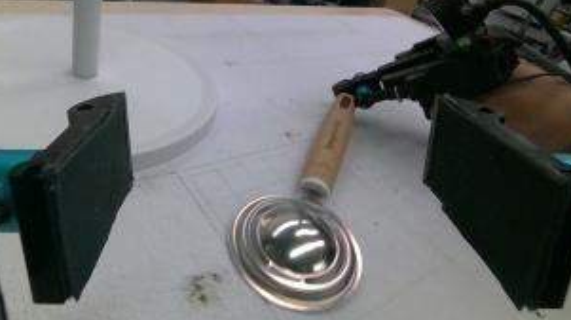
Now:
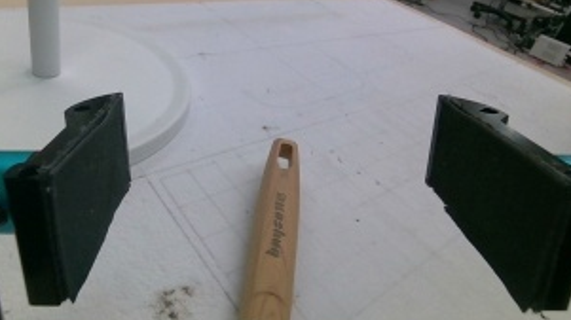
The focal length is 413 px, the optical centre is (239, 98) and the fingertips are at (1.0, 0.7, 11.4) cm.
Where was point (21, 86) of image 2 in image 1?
[63, 84]
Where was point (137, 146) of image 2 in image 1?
[168, 144]
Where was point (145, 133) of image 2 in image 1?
[176, 132]
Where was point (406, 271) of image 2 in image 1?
[423, 274]
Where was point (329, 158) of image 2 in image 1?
[349, 165]
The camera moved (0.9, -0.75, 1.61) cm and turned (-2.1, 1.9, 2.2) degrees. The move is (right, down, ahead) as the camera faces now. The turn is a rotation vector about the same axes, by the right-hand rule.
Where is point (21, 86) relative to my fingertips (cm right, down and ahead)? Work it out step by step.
Match in image 1: (63, 84)
Lens distortion: small
Corrected for the turn = (63, 84) rotated by (2.1, -1.9, -2.2) degrees = (46, 76)
Parallax in x = 46 - 21 = 25 px
Pixels from centre = 46 - 239 = -193 px
Depth = (focal length · move right - pixels from centre · move ahead) / parallax = (413 · 0.9 - (-193) · 1.61) / 25 = (371.7 - (-310.73)) / 25 = 682.43 / 25 = 27.3 cm
Right of the camera = (x - centre x) · depth / focal length = (21 - 239) · 27.3 / 413 = -14.4 cm
Down from the camera = (y - centre y) · depth / focal length = (86 - 98) · 27.3 / 413 = -0.8 cm
From the fingertips = (right, down, depth) - fingertips = (-14.4, -0.8, 27.3) - (1.0, 0.7, 11.4) = (-15.4, -1.5, 15.9) cm
Would the fingertips close on that exact spot? no
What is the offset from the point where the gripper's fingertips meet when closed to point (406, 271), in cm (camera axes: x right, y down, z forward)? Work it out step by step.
Match in image 1: (423, 274)
Lens distortion: small
Corrected for the turn = (423, 274) rotated by (2.1, -1.9, -2.2) degrees = (410, 247)
Parallax in y = 247 - 271 = -24 px
Pixels from centre = 247 - 98 = 149 px
Depth = (focal length · move down - pixels from centre · move ahead) / parallax = (413 · (-0.75) - 149 · 1.61) / (-24) = (-309.75 - 239.89) / (-24) = -549.64 / (-24) = 22.9 cm
Right of the camera ≈ 9.4 cm
Down from the camera ≈ 9.7 cm
From the fingertips = (right, down, depth) - fingertips = (9.4, 9.7, 22.9) - (1.0, 0.7, 11.4) = (8.4, 9.0, 11.5) cm
Would the fingertips close on that exact spot? no
